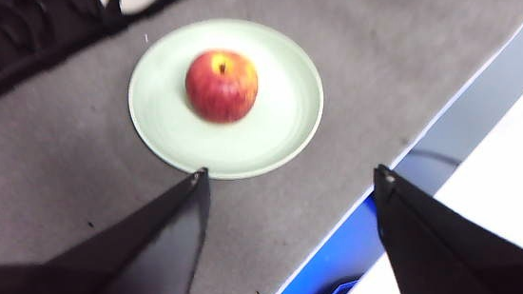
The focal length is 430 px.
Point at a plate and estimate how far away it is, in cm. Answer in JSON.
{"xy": [277, 123], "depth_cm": 45.8}
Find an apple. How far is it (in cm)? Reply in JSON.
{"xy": [221, 84], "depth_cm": 40.7}
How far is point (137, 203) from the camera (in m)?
0.397
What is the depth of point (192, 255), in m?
0.114
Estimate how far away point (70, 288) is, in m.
0.063
